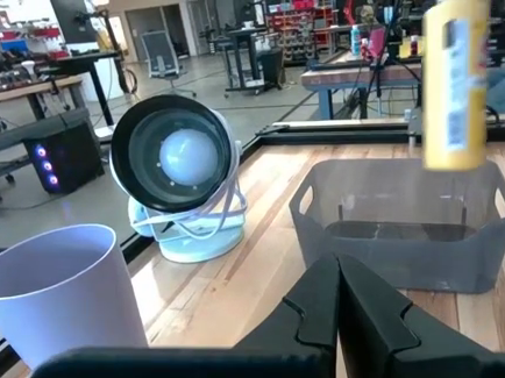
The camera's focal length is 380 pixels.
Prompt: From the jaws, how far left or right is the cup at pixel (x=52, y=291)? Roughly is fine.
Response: 14cm to the left

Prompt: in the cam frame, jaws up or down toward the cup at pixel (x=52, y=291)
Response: Down

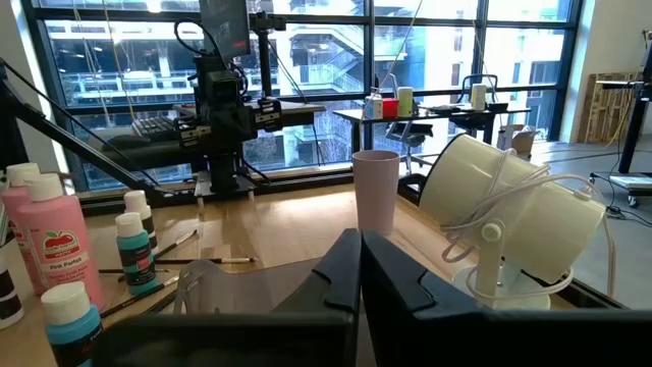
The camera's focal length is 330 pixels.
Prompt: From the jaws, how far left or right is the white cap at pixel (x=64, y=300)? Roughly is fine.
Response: 21cm to the left

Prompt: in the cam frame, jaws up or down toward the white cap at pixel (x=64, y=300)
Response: Down

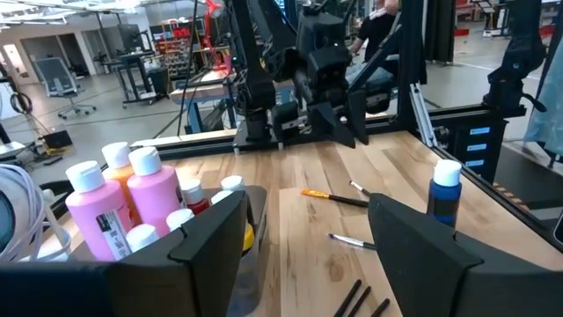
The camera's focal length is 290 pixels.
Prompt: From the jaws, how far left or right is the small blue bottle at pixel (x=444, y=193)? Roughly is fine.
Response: 17cm to the right

